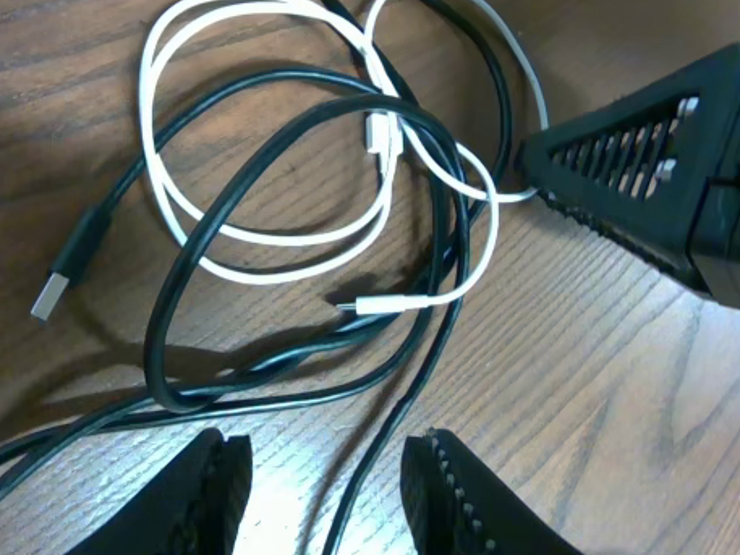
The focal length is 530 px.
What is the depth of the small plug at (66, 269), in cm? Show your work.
True size: about 3.6 cm
Edges: (40, 318), (101, 208)
Size in the image = sqrt((101 - 40)^2 + (318 - 208)^2) = 126 px
Distance = focal length * true size / size in the image = 530 * 3.6 / 126 = 15.1 cm
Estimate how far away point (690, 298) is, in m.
0.276
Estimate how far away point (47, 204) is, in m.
0.151
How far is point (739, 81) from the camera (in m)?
0.145
